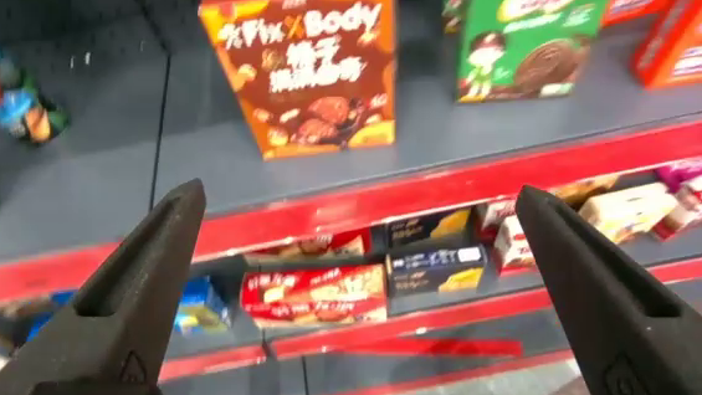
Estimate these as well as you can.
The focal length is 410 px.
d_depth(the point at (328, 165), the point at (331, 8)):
11.6 cm
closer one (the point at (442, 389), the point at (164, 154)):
the point at (164, 154)
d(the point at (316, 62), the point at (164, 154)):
22.2 cm
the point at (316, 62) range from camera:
32.5 cm
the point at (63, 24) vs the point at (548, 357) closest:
the point at (63, 24)
